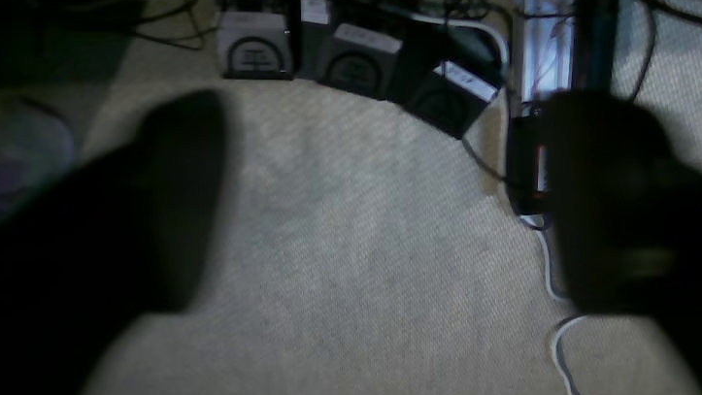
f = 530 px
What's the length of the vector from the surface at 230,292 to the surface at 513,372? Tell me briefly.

Roughly 46.1cm in a straight line.

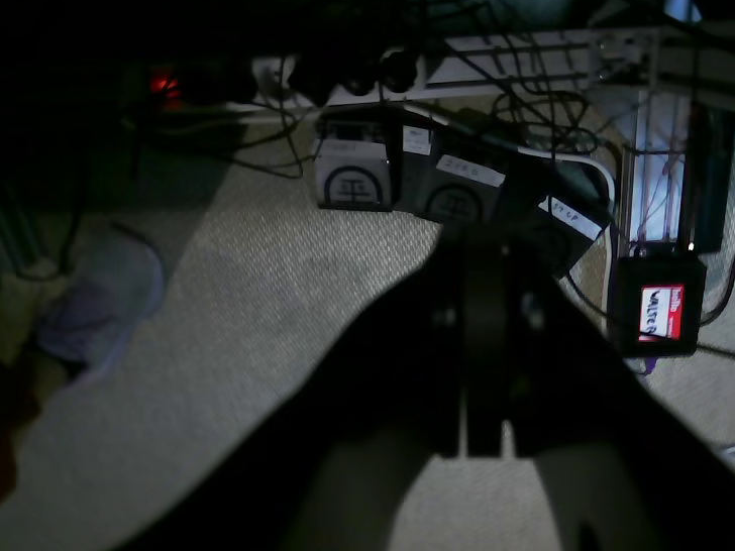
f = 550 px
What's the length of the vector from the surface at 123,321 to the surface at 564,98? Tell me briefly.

Roughly 58.1cm in a straight line.

